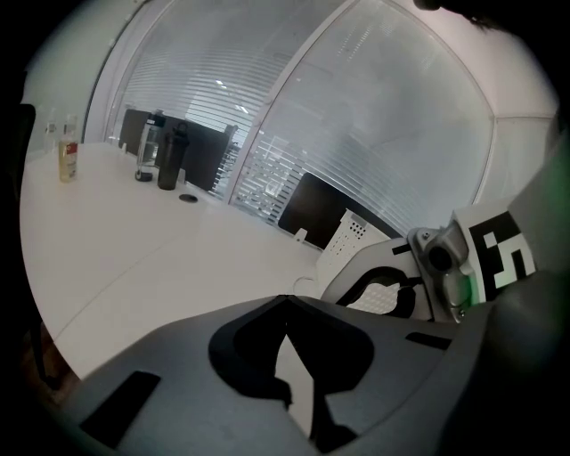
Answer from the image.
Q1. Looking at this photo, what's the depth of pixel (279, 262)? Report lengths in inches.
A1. about 14.5 inches

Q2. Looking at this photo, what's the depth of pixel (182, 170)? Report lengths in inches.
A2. about 17.8 inches

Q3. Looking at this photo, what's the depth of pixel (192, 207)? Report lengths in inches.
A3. about 15.0 inches

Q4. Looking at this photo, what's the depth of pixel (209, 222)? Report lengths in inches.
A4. about 14.4 inches

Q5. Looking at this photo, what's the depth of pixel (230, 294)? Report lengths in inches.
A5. about 8.6 inches

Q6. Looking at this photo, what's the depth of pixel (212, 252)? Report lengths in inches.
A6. about 11.0 inches

